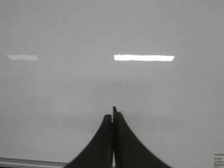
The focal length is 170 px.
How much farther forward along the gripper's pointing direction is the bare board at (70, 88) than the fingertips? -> ~20.5 centimetres
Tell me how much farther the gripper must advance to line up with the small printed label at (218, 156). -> ~15.4 centimetres
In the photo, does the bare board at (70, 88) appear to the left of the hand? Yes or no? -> yes
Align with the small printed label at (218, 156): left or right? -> right
